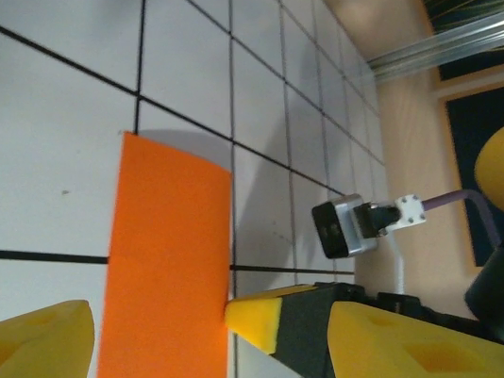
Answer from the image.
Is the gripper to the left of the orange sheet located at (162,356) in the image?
No.
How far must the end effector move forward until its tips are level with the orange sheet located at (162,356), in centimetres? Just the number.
7.5
